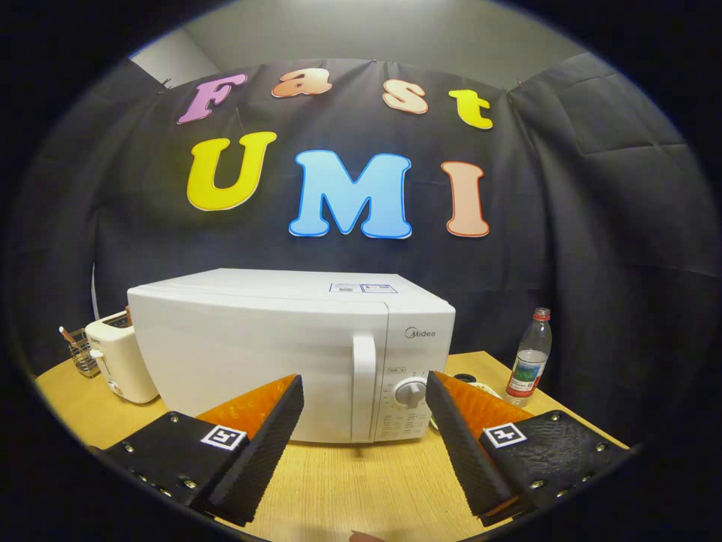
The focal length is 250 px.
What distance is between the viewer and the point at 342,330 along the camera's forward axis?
0.216m

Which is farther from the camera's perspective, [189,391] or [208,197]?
[208,197]

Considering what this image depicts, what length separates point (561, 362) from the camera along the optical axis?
500 mm

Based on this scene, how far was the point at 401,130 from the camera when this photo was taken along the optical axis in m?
0.685

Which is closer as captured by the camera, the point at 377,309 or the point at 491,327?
the point at 377,309

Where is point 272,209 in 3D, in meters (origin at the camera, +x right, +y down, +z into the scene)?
(-0.246, -0.197, 0.637)

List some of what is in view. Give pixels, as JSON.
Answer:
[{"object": "wire basket", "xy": [81, 354]}, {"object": "wooden table", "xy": [344, 482]}]

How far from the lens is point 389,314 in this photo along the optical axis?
0.219m

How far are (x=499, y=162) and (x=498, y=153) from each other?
5.1 cm

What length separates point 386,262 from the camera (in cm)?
67.1

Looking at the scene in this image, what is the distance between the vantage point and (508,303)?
0.688m

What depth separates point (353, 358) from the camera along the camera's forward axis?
0.203 metres

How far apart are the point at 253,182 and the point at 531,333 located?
781 mm

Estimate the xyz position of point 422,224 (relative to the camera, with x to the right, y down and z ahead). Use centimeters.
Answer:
(17.5, -15.4, 68.3)

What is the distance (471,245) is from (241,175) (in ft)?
2.420

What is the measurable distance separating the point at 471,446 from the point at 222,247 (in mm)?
725

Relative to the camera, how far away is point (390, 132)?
680 mm

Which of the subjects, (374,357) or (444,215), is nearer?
(374,357)
